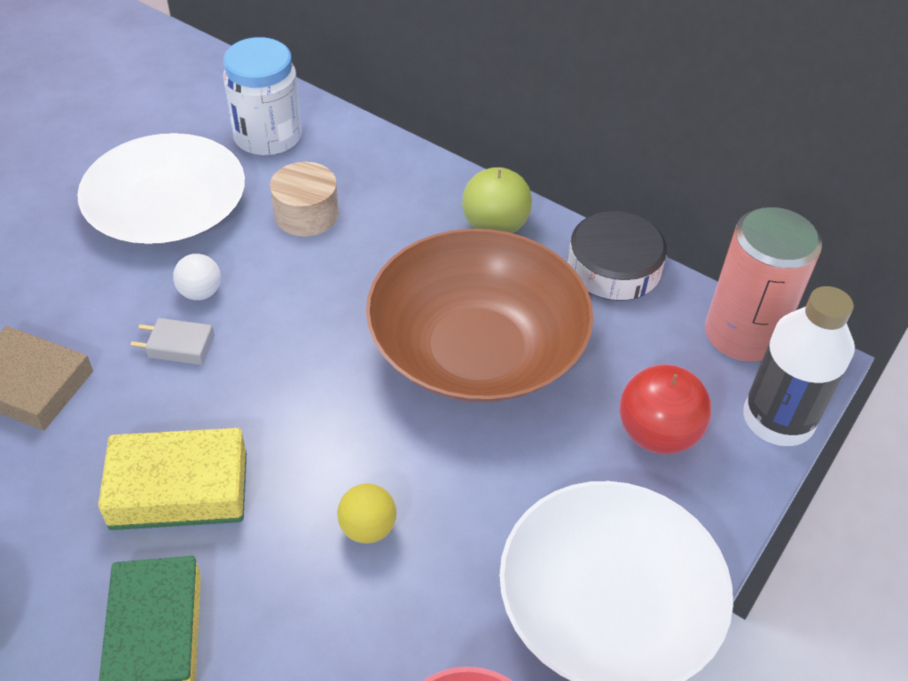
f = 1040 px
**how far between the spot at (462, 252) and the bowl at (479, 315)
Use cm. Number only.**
5.7

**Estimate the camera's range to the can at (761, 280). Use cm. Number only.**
80.0

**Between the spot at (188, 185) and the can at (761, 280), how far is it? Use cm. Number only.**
53.6

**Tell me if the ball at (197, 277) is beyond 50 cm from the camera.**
Yes.

